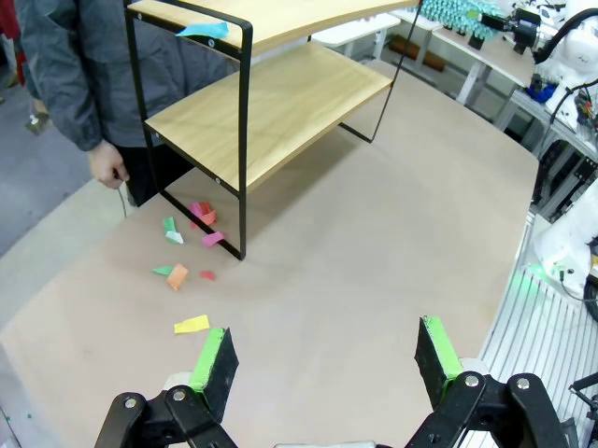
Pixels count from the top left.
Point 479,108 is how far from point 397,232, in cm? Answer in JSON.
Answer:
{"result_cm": 284.6}
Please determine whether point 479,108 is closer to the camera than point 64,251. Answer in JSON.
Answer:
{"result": false}
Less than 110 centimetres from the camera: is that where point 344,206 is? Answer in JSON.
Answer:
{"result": true}
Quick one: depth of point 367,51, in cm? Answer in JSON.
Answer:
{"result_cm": 249.8}
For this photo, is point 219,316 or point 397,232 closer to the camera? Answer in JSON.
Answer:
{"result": "point 219,316"}
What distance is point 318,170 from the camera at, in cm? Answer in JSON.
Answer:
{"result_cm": 65.1}
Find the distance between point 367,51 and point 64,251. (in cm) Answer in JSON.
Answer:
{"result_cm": 258.5}
